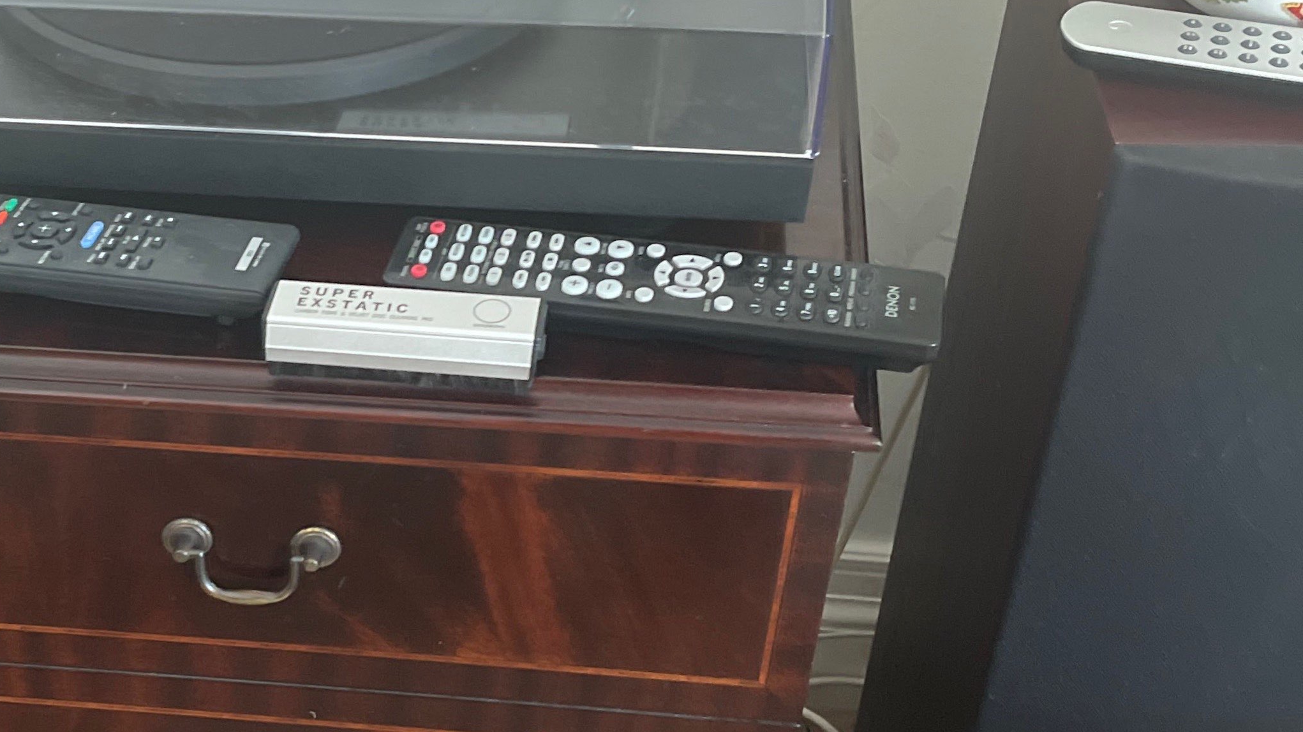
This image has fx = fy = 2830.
1. What's the range from the camera to the black remote control at (688,288)? (Unit: meters)
That's 1.158 metres.
2. Quick one: depth of the point at (1122,250)? (Unit: meters)
Looks like 1.173 metres.
3. How far away does the point at (221,263) sit from the point where this was shot? (Unit: meters)
The depth is 1.158 metres.
4. What distance separates the top drawer at (373,601) from the camera? (Unit: meters)
It's 1.198 metres away.
5. depth from camera for the point at (326,334)
(Unit: meters)
Estimated at 1.132 metres.
6. For this image, determine the depth of the point at (80,36). (Unit: meters)
The point at (80,36) sits about 1.216 metres away.
